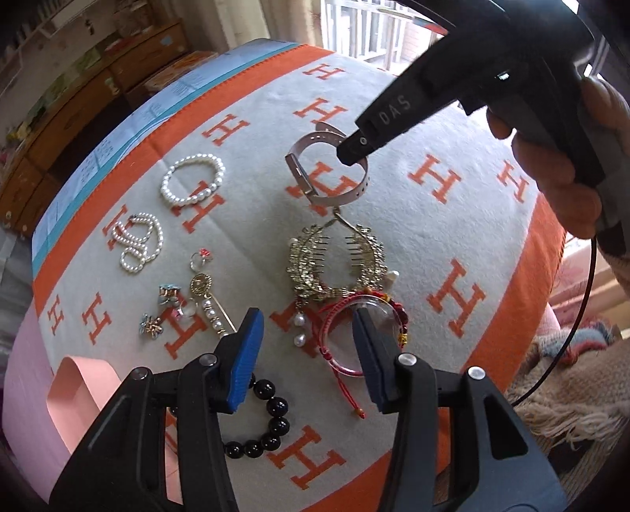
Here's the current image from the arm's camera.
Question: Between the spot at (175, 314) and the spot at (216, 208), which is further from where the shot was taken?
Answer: the spot at (216, 208)

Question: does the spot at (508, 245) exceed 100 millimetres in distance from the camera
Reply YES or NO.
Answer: YES

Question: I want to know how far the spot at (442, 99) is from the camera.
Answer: 61 millimetres

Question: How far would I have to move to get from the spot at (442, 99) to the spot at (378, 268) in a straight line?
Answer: 132 millimetres

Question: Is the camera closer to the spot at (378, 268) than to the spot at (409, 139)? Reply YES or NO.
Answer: YES

